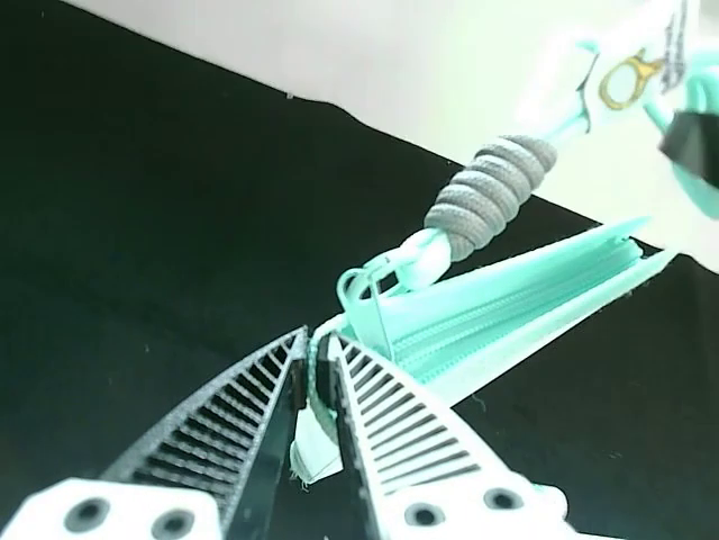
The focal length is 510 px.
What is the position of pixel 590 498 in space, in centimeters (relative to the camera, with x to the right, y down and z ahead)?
(15.5, 15.3, 34.3)

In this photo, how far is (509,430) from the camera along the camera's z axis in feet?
1.170

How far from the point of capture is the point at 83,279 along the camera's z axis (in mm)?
339

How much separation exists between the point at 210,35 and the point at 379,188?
21.5 centimetres

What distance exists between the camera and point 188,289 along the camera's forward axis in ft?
1.156

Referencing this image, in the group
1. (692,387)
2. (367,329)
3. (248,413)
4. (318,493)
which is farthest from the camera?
(692,387)

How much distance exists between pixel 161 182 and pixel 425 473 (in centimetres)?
37.4

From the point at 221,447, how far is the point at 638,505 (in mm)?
358

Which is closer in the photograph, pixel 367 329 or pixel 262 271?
pixel 367 329

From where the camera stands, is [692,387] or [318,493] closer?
[318,493]

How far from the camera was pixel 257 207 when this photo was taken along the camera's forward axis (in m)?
0.412

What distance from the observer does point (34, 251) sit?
34.4 centimetres

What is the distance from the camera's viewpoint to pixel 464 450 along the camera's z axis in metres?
0.091

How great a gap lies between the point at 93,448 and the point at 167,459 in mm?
234

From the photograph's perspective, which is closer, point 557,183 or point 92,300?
point 92,300

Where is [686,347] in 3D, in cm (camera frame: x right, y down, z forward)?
(29.4, 6.8, 45.6)

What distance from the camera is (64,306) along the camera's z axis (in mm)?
325

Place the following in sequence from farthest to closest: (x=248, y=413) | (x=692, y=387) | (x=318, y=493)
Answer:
(x=692, y=387)
(x=318, y=493)
(x=248, y=413)

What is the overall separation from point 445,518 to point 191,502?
3.7 cm

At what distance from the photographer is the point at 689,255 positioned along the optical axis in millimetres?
546

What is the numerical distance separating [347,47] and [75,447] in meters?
0.374

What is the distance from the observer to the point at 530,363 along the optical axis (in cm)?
39.6

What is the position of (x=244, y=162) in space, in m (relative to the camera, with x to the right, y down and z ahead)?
(-0.100, -0.094, 0.440)
